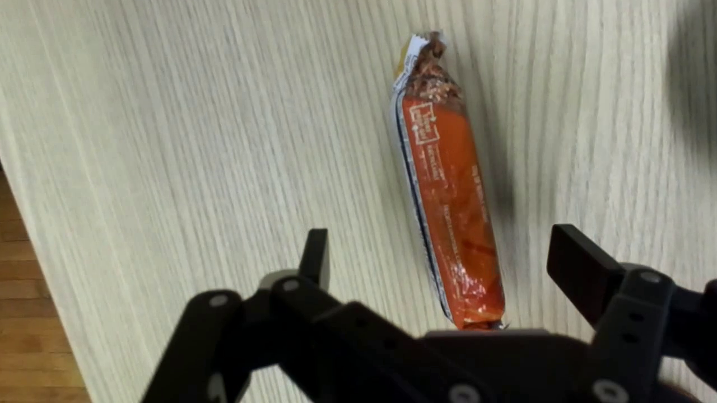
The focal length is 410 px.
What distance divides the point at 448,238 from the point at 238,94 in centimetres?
12.3

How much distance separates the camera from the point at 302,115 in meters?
0.20

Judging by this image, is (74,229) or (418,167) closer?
(418,167)

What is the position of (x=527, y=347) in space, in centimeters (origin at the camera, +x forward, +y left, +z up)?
(8.9, -3.6, -3.3)

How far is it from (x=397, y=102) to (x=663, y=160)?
12.0 cm

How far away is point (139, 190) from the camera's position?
22.1 centimetres

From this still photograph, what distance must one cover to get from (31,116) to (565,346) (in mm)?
271

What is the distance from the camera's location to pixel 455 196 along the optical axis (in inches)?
6.04

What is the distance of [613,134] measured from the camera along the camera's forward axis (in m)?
0.18

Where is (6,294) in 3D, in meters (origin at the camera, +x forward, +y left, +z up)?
(1.186, 1.032, -0.282)

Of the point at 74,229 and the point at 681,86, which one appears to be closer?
the point at 681,86

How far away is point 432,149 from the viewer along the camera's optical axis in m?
0.15

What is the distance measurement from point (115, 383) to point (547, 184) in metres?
0.28

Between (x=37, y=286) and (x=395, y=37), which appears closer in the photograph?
(x=395, y=37)

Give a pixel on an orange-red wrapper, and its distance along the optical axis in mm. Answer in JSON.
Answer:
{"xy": [454, 195], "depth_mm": 153}

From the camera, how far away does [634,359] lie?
0.08 metres

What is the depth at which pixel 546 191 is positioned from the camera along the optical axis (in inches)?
7.37

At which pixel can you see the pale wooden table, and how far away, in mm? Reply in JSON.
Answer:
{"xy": [196, 140], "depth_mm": 210}

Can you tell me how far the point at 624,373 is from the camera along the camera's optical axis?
0.237 ft
